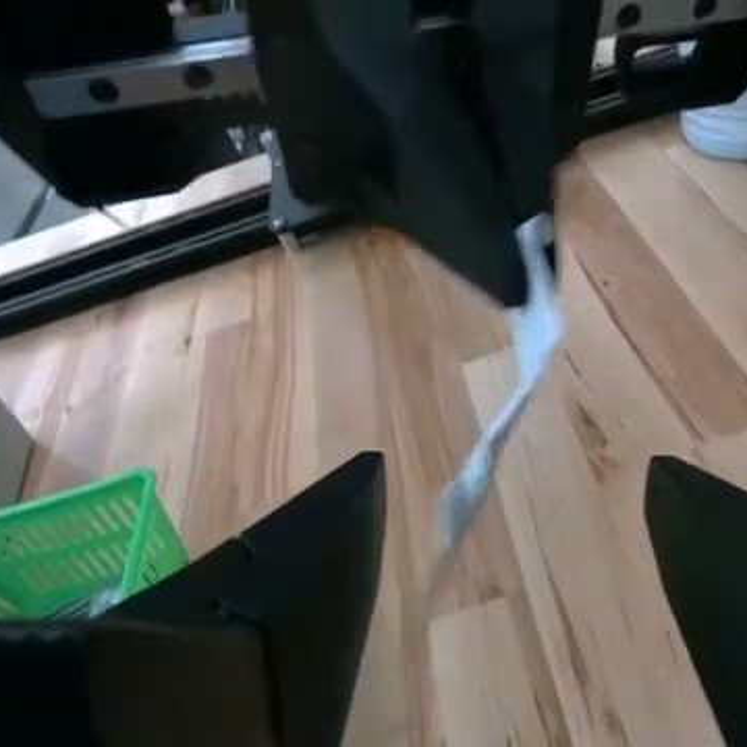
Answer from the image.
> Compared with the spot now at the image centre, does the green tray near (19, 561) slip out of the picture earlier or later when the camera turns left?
later
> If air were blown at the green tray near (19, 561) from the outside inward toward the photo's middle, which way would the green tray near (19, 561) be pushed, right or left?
right
